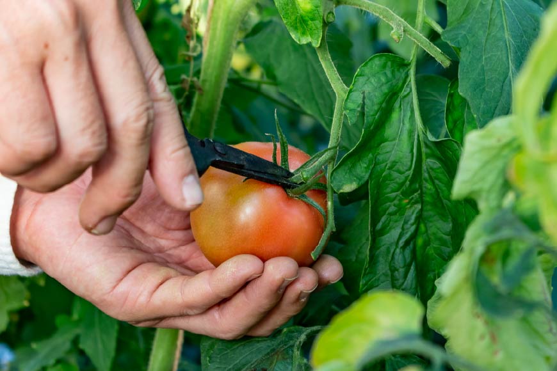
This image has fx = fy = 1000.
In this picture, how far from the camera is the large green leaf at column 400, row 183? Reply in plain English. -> The large green leaf at column 400, row 183 lies at roughly 54.3 centimetres from the camera.
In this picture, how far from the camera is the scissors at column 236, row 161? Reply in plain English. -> The scissors at column 236, row 161 lies at roughly 51.9 centimetres from the camera.
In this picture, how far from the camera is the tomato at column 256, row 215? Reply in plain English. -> The tomato at column 256, row 215 lies at roughly 53.6 centimetres from the camera.
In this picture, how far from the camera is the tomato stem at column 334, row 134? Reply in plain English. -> The tomato stem at column 334, row 134 lies at roughly 54.5 centimetres from the camera.
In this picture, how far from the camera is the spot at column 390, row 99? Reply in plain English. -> The spot at column 390, row 99 lies at roughly 54.3 centimetres from the camera.
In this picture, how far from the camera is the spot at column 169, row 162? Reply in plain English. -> The spot at column 169, row 162 lies at roughly 45.2 centimetres from the camera.
